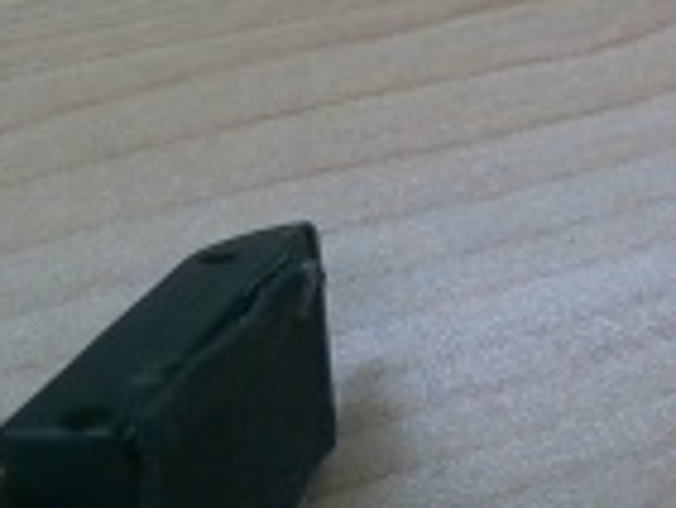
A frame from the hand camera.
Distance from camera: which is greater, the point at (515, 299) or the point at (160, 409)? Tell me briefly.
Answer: That would be the point at (515, 299).
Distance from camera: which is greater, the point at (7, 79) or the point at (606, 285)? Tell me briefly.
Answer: That would be the point at (7, 79).
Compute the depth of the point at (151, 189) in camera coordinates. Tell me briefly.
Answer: About 5.0 in from the camera.
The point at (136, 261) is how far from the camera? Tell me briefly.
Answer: 4.8 in from the camera.
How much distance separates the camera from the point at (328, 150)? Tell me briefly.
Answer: The depth is 4.9 in.
